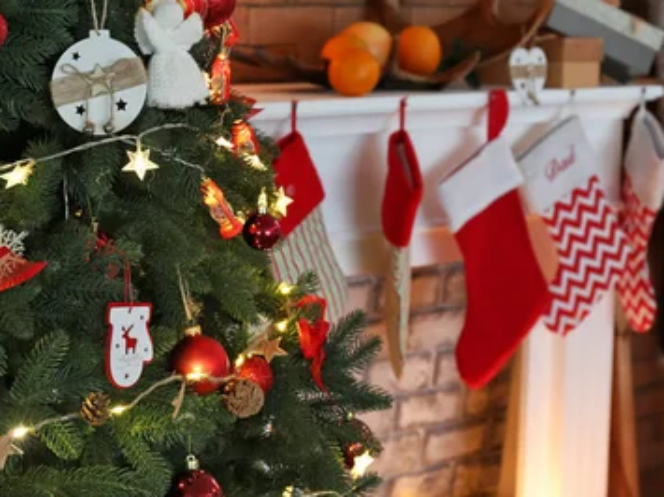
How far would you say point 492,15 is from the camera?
8.56 feet

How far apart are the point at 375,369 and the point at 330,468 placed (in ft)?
3.76

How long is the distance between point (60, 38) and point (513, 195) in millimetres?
1258

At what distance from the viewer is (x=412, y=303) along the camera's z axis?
285 cm

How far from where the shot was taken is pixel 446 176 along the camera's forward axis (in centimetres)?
248

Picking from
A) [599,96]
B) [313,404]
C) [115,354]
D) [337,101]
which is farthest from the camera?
[599,96]

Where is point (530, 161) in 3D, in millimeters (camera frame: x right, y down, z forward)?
(368, -161, 2578)

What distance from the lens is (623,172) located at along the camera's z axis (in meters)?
2.82

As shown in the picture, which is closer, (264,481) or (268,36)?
(264,481)

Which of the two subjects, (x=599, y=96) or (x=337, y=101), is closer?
(x=337, y=101)

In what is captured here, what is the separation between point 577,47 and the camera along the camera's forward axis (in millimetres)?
2601

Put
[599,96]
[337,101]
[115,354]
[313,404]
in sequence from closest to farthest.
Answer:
[115,354] < [313,404] < [337,101] < [599,96]

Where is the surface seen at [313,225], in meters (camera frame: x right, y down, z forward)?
(-0.03, -0.04, 2.25)

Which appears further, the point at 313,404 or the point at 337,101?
the point at 337,101

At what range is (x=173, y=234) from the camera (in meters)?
1.49

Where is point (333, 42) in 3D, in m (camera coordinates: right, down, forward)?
(0.00, -0.35, 2.38)

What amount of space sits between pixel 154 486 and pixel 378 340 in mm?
449

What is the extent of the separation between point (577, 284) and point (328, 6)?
711 millimetres

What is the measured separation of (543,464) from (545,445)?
39 mm

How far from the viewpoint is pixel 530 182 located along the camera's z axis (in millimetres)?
2575

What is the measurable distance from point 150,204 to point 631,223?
4.95 feet

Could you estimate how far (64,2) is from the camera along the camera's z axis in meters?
1.42

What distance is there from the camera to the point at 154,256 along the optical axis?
1.50 m
